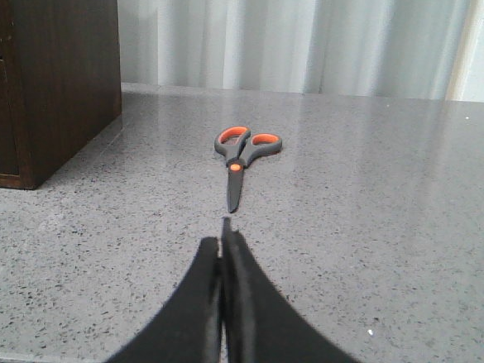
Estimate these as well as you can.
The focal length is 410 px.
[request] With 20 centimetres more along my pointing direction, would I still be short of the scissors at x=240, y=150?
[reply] yes
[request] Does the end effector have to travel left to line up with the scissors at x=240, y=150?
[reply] no
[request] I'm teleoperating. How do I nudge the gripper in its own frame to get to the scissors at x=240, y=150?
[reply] right by 2.1 centimetres, then down by 8.7 centimetres, then forward by 33.9 centimetres
